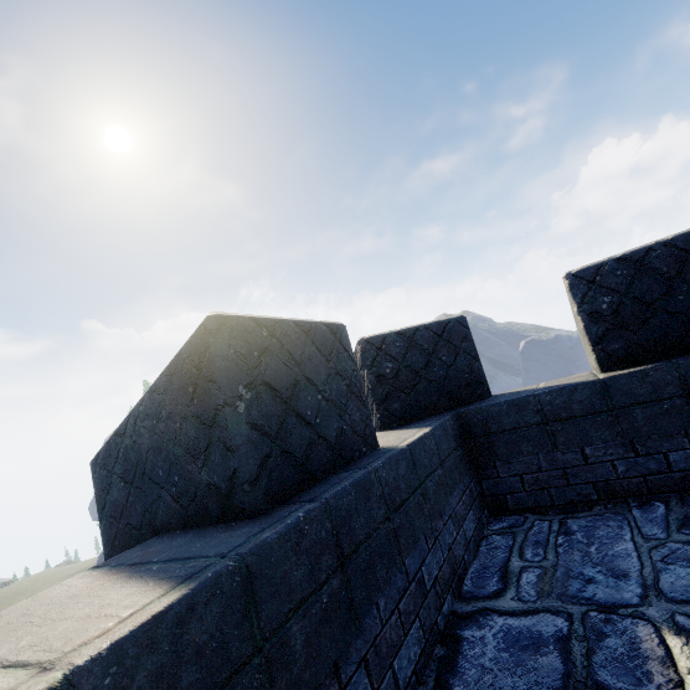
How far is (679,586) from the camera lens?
2.12 metres

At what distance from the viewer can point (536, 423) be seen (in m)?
3.57

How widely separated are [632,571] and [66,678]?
280 centimetres

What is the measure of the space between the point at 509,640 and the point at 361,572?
0.96 m

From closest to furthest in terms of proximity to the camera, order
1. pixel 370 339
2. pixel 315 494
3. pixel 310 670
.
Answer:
pixel 310 670
pixel 315 494
pixel 370 339

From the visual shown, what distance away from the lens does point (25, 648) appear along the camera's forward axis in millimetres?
1072

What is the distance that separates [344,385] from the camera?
2.78 meters

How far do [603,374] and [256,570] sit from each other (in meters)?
3.41

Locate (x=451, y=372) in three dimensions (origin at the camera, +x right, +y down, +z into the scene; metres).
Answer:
(1.16, 0.31, 4.33)

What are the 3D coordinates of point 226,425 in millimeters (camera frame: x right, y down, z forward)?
(-551, 374, 1869)

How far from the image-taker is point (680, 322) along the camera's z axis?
328cm

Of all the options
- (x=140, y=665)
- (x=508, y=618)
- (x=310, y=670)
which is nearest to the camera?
(x=140, y=665)

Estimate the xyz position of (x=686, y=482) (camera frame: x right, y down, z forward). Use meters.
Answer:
(2.66, 1.07, 3.07)

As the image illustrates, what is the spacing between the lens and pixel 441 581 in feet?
8.25

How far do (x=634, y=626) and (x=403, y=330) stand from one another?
9.53 feet

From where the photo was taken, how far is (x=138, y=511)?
7.15 ft

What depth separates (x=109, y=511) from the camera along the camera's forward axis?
231cm

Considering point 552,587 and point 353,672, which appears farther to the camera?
point 552,587

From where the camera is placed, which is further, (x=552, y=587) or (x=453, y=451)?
(x=453, y=451)

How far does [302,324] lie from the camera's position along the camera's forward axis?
2.56 meters

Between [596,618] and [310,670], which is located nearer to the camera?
[310,670]

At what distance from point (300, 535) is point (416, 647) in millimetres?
1060

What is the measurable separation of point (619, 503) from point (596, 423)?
660 mm
